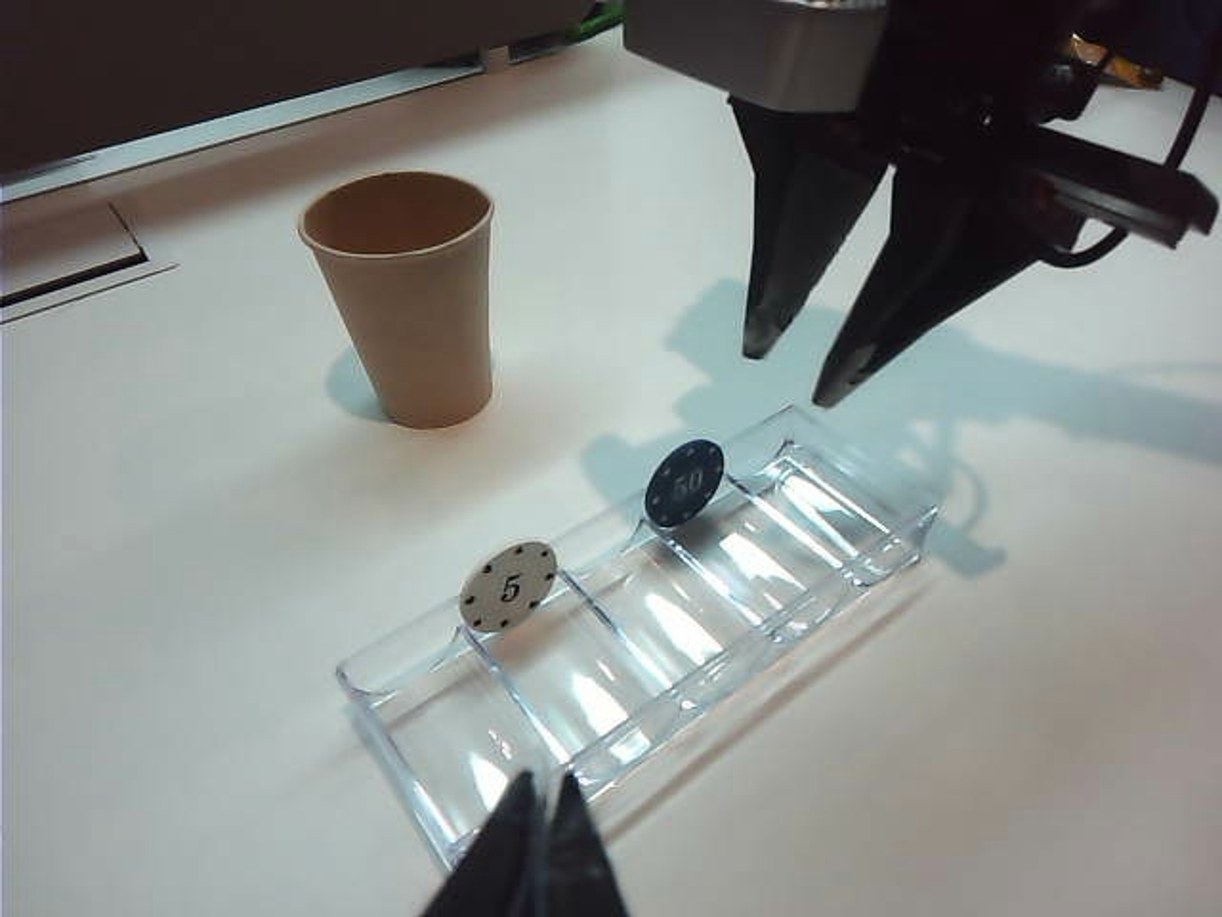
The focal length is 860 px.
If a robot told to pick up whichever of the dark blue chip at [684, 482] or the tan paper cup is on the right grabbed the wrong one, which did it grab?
The tan paper cup.
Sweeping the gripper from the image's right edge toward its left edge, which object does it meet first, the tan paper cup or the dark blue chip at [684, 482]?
The dark blue chip.
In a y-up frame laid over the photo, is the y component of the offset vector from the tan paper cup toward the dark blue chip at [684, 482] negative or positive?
Negative.
